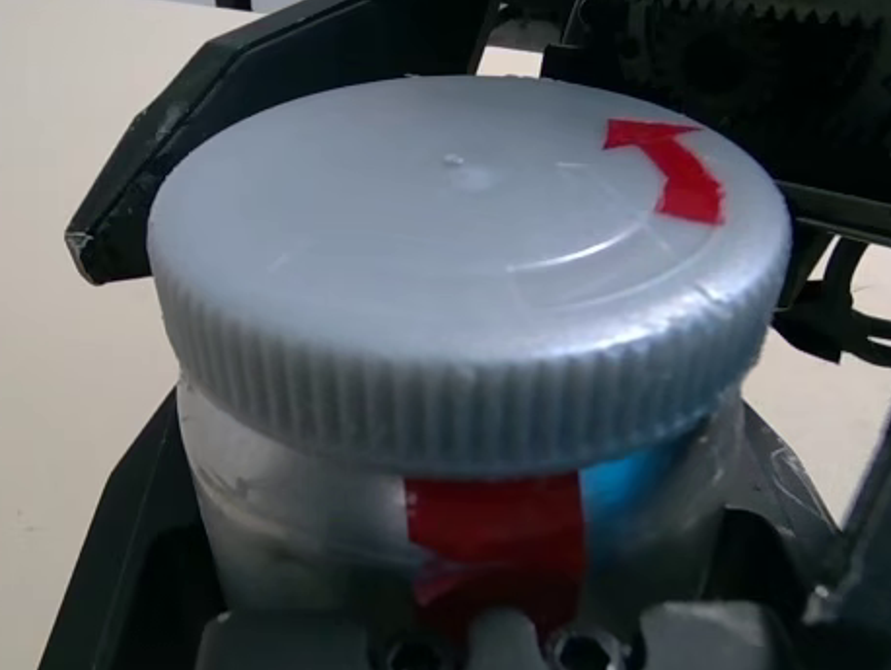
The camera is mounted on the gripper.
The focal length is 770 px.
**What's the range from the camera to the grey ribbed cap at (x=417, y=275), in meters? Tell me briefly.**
The camera is separated from the grey ribbed cap at (x=417, y=275) by 0.065 meters.

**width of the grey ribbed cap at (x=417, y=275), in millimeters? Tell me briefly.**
The real-world width of the grey ribbed cap at (x=417, y=275) is close to 55 millimeters.

